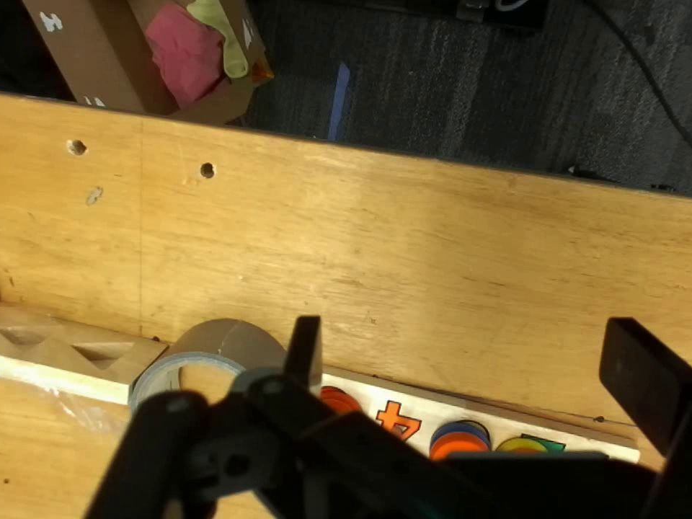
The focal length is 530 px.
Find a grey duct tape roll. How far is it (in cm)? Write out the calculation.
Location: (228, 344)
Edges: (142, 373), (272, 337)
Span in the image = sqrt((272 - 142)**2 + (373 - 337)**2) = 135 px
Real span ~ 7.7 cm
Depth = focal length * real span / span in the image = 530 * 7.7 / 135 = 30.2 cm
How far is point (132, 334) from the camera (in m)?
0.35
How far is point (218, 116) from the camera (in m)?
1.02
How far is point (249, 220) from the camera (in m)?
0.32
